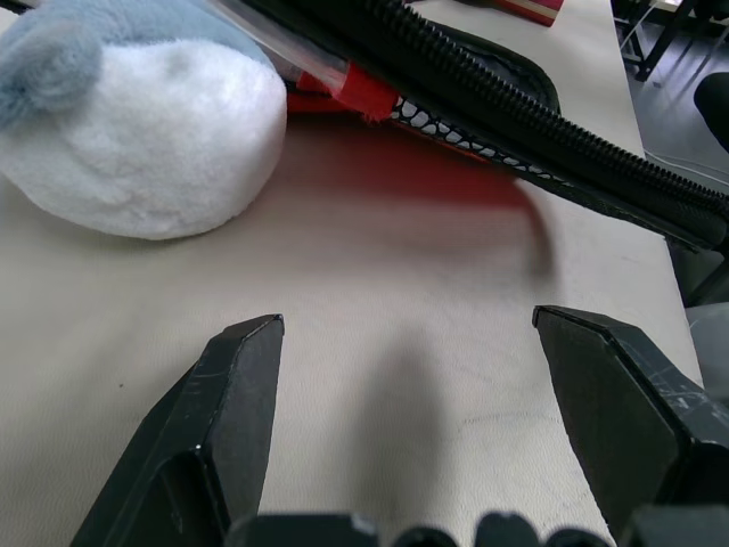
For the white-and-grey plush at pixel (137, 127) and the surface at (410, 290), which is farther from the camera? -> the surface at (410, 290)
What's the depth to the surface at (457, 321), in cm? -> approx. 15.2 centimeters
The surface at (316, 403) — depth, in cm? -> approx. 12.6 centimeters
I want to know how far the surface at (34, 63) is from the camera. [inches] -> approx. 3.7 inches
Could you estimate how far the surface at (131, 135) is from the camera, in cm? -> approx. 11.3 centimeters
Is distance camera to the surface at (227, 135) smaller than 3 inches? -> no
